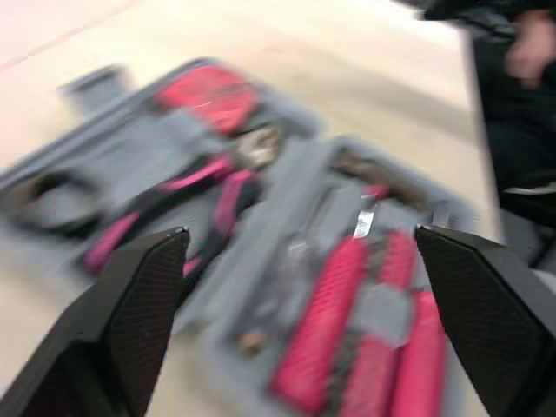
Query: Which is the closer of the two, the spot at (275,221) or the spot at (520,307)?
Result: spot at (520,307)
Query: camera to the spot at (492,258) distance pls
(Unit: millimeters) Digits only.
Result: 70
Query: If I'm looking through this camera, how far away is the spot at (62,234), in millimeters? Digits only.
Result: 159
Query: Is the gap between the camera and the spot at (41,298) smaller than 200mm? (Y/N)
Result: Y
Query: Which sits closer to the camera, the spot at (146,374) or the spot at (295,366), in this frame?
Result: spot at (146,374)
